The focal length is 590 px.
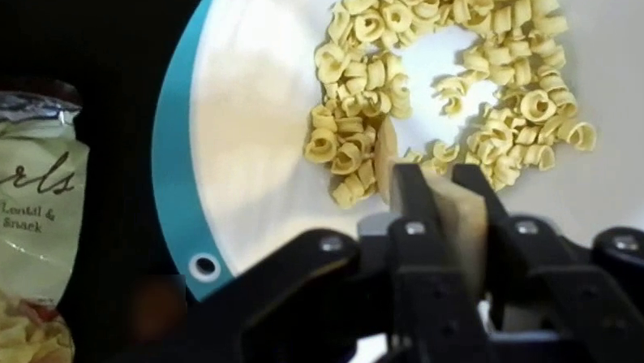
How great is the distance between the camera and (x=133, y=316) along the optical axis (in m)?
0.459

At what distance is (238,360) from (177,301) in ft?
1.246

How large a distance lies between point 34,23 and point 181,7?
100mm

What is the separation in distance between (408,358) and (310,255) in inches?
1.32

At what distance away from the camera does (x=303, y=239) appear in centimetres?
12.3

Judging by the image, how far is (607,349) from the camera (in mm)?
85

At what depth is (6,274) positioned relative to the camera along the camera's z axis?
16.39 inches

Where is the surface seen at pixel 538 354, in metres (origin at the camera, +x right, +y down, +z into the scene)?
(0.034, 0.027, 0.094)

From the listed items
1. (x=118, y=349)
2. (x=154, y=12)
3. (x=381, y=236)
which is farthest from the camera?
(x=118, y=349)

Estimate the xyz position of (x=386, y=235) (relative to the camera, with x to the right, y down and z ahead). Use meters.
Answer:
(0.015, 0.012, 0.135)

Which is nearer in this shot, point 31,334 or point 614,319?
point 614,319

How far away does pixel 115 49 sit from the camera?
41.2 cm

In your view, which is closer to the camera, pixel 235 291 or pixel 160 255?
pixel 235 291

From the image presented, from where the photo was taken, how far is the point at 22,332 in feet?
1.400

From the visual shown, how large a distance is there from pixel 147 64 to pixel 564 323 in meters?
0.374

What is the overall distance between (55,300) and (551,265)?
411 mm

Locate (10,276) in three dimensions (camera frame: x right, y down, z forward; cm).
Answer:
(-21.4, 6.5, 41.7)

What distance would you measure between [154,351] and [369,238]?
0.181ft

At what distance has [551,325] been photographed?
0.324 ft

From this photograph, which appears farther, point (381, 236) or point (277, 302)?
point (381, 236)

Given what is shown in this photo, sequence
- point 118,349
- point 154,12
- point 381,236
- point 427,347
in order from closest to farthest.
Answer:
point 427,347 < point 381,236 < point 154,12 < point 118,349

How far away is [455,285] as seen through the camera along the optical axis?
0.101 metres

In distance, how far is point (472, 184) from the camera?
0.152 metres
